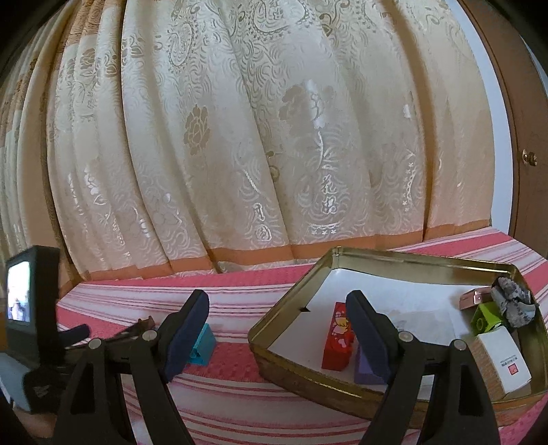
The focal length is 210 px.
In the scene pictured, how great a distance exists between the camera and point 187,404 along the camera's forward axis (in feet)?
0.458

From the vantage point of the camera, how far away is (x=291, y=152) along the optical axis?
1.032ft

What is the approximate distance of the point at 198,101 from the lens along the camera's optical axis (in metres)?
0.277

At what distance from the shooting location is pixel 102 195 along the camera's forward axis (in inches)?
13.47

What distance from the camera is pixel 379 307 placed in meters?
0.223

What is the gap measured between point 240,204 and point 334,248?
165 millimetres

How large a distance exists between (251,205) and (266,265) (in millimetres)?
116

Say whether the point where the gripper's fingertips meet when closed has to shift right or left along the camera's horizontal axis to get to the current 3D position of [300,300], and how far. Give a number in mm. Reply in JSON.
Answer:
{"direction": "right", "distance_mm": 27}

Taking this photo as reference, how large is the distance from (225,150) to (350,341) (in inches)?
11.84

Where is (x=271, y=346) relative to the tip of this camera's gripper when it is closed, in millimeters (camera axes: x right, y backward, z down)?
(-6, -68, 78)

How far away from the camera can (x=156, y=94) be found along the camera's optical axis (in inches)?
11.17

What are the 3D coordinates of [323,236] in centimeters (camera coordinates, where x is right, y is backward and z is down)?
(8.3, -36.4, 0.0)

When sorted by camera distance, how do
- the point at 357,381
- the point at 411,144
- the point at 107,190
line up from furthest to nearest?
the point at 107,190 > the point at 411,144 > the point at 357,381

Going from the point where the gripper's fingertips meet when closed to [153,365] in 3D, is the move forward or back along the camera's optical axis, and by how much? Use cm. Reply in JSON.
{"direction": "back", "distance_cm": 7.6}

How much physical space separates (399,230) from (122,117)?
1.863ft

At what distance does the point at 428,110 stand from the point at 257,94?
302mm

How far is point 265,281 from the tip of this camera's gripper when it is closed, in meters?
0.215

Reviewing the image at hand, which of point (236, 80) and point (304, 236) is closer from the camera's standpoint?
point (236, 80)

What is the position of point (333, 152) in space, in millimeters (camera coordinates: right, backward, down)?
(88, -301, -130)

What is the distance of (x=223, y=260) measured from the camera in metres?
0.415

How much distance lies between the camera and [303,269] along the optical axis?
1.161 ft

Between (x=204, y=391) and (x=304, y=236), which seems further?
(x=304, y=236)

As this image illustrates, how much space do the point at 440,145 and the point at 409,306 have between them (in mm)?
285

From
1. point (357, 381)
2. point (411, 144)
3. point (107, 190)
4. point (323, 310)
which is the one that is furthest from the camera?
point (107, 190)

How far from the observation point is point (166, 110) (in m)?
0.310

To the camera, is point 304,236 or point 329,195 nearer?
point 329,195

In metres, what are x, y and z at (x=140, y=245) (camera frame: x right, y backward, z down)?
(-0.280, -0.369, 0.020)
